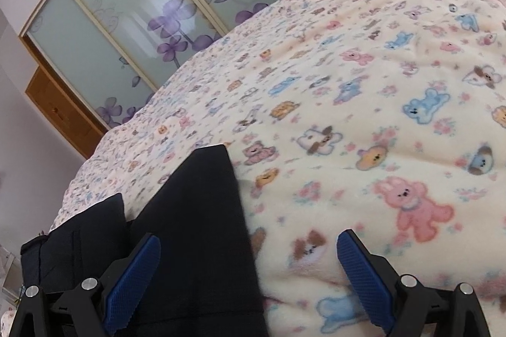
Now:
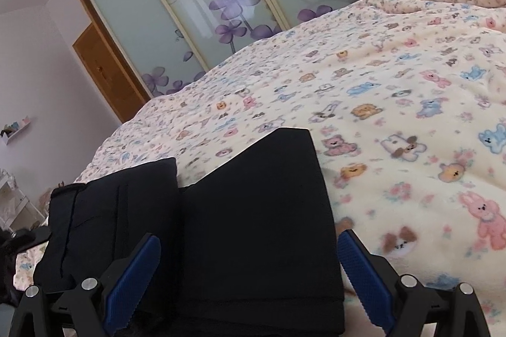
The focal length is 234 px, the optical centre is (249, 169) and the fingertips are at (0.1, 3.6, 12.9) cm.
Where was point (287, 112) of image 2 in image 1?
[215, 126]
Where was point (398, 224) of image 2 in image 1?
[307, 228]
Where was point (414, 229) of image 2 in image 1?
[322, 232]
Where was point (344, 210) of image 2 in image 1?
[257, 220]
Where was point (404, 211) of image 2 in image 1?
[313, 213]
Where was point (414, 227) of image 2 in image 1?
[323, 230]
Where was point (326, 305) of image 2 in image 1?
[249, 317]
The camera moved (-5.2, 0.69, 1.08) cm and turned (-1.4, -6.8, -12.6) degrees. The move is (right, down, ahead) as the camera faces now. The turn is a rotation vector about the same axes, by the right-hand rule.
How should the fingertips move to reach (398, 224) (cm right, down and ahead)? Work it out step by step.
Match in image 1: (307, 228)
Lens distortion: too large to triangulate
Estimated depth ≈ 12.4 cm
Right of the camera ≈ 9.6 cm
Down from the camera ≈ 3.6 cm
Offset = (right, down, depth) - fingertips = (9.6, 3.6, 12.4) - (0.1, 3.6, 12.9) = (9.5, 0.0, -0.5) cm
Would the fingertips close on that exact spot? no
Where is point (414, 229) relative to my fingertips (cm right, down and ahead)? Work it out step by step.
Match in image 1: (322, 232)
Lens distortion: too large to triangulate
Estimated depth ≈ 11.4 cm
Right of the camera ≈ 10.1 cm
Down from the camera ≈ 3.7 cm
Offset = (right, down, depth) - fingertips = (10.1, 3.7, 11.4) - (0.1, 3.6, 12.9) = (10.0, 0.1, -1.5) cm
Would the fingertips close on that exact spot? no
